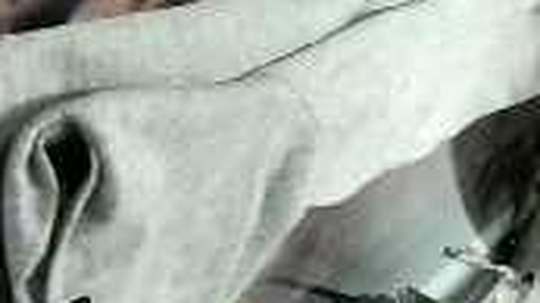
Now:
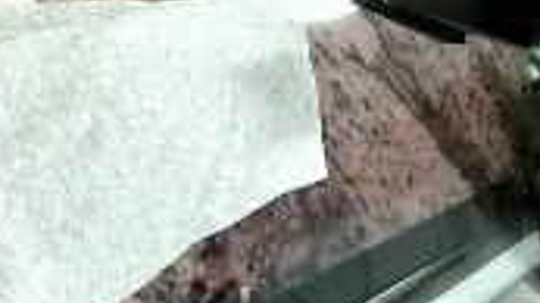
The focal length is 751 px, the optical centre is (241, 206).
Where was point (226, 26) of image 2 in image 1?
[403, 8]
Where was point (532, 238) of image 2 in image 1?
[508, 210]
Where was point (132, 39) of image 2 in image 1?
[336, 22]
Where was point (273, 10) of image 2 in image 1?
out of view
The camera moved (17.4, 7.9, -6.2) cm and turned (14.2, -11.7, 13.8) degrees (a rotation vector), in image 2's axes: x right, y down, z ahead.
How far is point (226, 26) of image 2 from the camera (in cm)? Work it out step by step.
In image 1: (403, 8)
Lens distortion: small
Corrected for the turn = (403, 8) rotated by (-14.2, 11.7, -13.8) degrees = (530, 139)
Disparity in x = 530 − 226 = 304 px
Pixels from centre = 530 − 241 = 289 px
Depth = (focal length × move right − pixels from centre × move ahead) ÷ disparity = (751 × 17.4 − 289 × (-6.2)) ÷ 304 = (13067.4 − (-1791.8)) ÷ 304 = 14859.2 ÷ 304 = 48.9 cm
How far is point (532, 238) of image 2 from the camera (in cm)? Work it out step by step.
In image 1: (508, 210)
Lens distortion: small
Corrected for the turn = (508, 210) rotated by (-14.2, 11.7, -13.8) degrees = (721, 316)
Disparity in x = 721 − 532 = 189 px
Pixels from centre = 721 − 241 = 480 px
Depth = (focal length × move right − pixels from centre × move ahead) ÷ disparity = (751 × 17.4 − 480 × (-6.2)) ÷ 189 = (13067.4 − (-2976)) ÷ 189 = 16043.4 ÷ 189 = 84.9 cm
